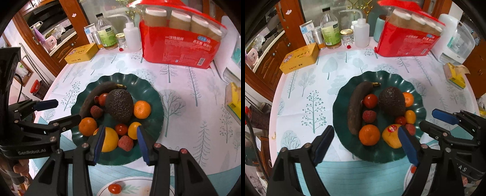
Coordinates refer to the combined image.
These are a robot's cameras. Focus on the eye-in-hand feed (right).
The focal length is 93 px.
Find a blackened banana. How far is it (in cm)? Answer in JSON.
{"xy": [357, 105], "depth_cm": 20.6}
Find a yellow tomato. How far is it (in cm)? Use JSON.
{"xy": [410, 116], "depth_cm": 20.2}
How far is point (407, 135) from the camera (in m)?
0.089
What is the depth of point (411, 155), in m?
0.070
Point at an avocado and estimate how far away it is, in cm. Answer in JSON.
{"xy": [392, 101], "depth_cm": 18.9}
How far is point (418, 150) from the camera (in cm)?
6.5
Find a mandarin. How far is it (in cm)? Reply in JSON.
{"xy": [369, 135], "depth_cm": 17.8}
